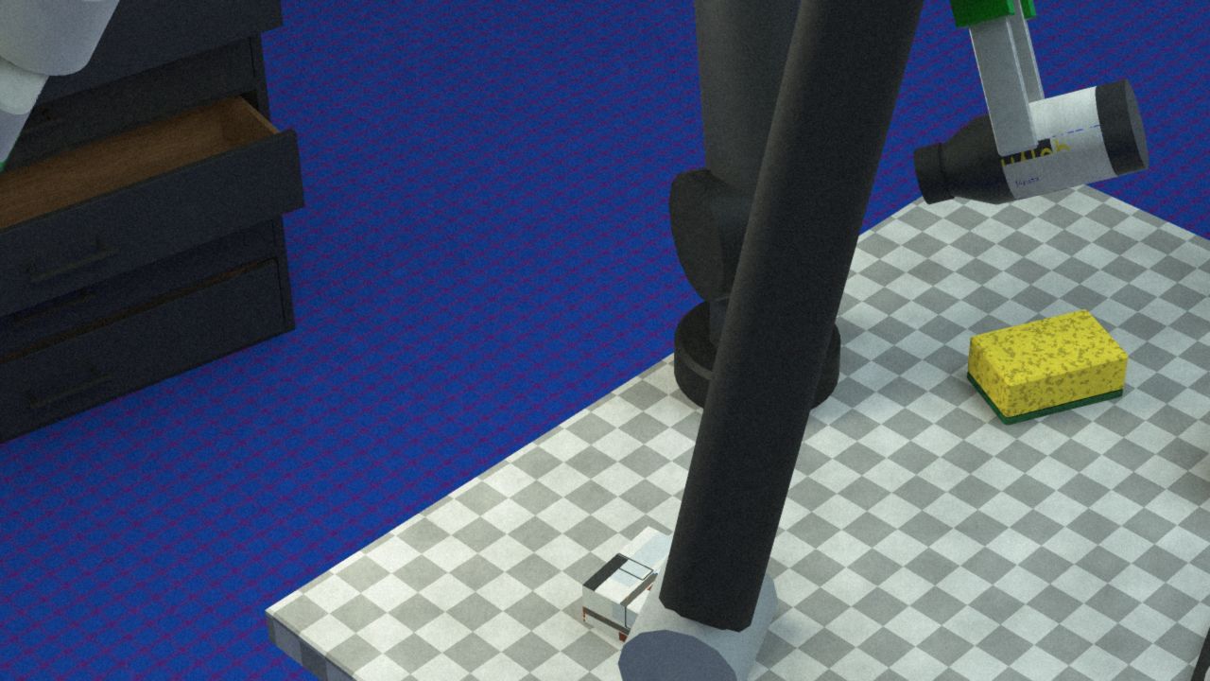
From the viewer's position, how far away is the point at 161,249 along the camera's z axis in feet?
9.09

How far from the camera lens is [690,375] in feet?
5.21

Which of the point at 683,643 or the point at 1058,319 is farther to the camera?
the point at 1058,319

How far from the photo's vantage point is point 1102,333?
159.8 centimetres

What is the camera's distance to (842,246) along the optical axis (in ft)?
3.52

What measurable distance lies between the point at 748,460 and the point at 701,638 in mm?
121

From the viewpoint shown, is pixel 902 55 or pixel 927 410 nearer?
pixel 902 55

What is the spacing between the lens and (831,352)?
1589 millimetres

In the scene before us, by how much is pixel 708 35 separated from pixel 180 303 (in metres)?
1.62

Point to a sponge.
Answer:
(1046, 367)

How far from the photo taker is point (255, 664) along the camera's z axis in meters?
2.60

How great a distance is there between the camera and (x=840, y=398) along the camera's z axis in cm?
160.4

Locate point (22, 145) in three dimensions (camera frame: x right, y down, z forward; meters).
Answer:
(-0.681, -0.228, 2.715)

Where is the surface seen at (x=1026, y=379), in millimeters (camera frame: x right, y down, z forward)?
(282, 26, 1559)

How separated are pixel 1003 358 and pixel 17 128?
70.9cm

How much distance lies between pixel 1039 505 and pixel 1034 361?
11.3cm

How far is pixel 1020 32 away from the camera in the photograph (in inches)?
47.51

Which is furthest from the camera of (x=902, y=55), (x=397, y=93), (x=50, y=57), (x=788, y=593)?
(x=397, y=93)
